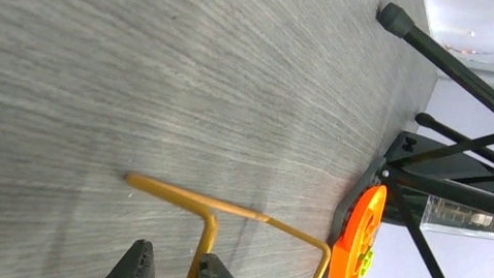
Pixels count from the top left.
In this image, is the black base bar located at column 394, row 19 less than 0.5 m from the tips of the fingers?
yes
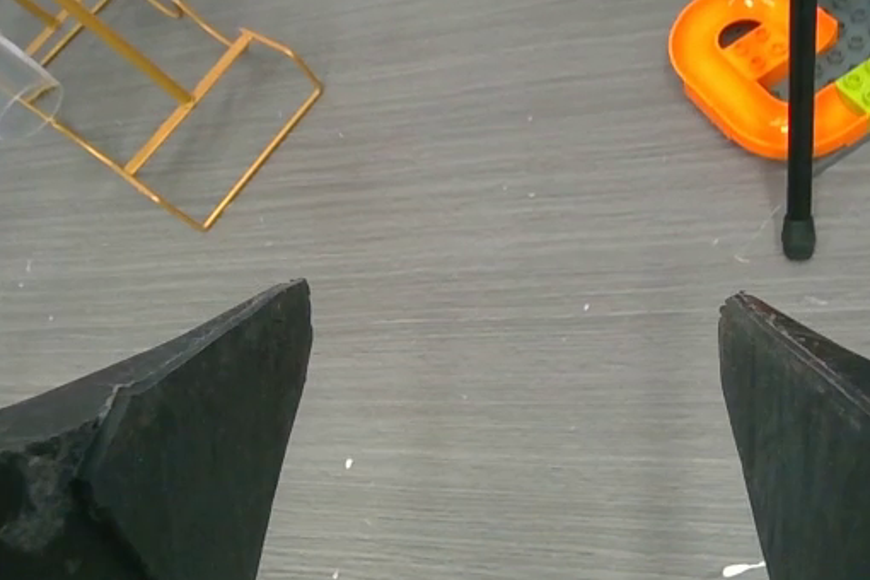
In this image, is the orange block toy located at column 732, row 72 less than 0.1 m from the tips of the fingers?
no
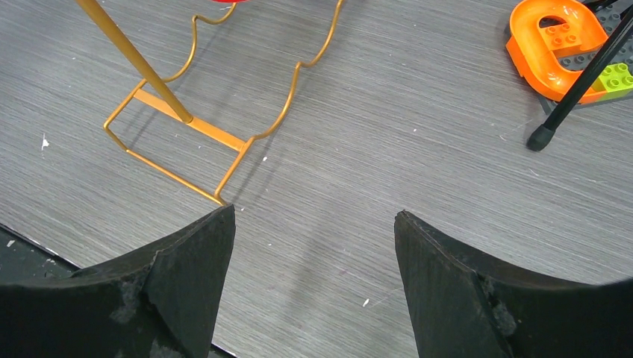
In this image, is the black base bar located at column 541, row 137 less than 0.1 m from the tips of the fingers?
no
